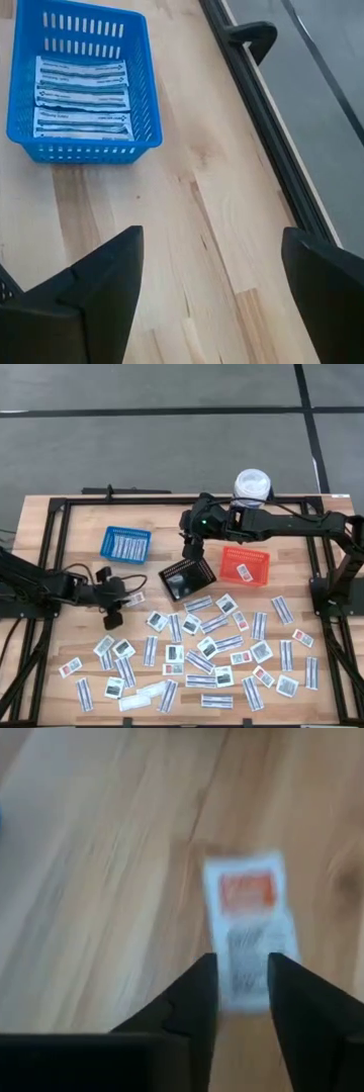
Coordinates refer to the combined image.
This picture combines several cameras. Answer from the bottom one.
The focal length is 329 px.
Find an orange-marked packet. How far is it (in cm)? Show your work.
Position in the image: (245, 925)
Endpoints: (243, 857), (263, 1011)
Span in the image = √((263 - 243)² + (1011 - 857)²) = 155 px
Real span ≈ 6.2 cm
Depth = focal length · real span / span in the image = 329 · 6.2 / 155 = 13.2 cm
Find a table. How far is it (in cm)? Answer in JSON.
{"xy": [91, 880], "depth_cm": 13.7}
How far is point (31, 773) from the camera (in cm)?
15.7
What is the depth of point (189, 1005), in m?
0.07
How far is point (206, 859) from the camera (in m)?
0.14
